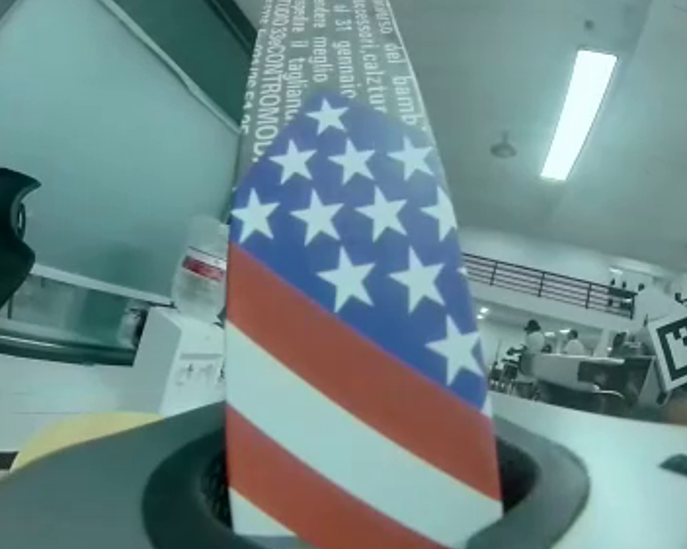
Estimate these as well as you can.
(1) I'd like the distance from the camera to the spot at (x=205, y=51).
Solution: around 143.7 cm
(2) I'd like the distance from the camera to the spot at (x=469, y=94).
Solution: around 188.5 cm
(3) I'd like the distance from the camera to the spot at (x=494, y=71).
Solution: around 158.3 cm
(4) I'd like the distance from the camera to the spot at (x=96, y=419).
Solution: around 52.3 cm
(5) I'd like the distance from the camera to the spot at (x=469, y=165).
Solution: around 277.1 cm
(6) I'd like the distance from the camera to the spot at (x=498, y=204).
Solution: around 326.9 cm
